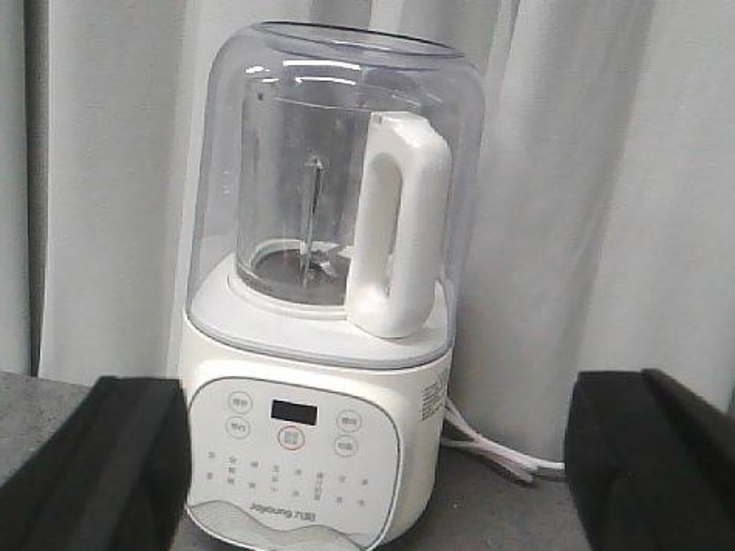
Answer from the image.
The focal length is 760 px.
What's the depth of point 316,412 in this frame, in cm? ~50.8cm
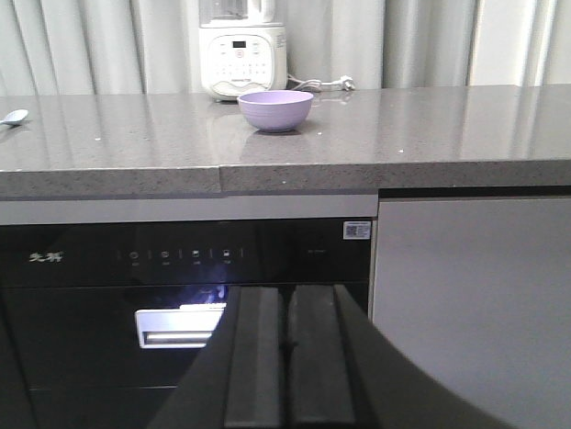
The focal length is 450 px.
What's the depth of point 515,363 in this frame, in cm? ~76.0cm
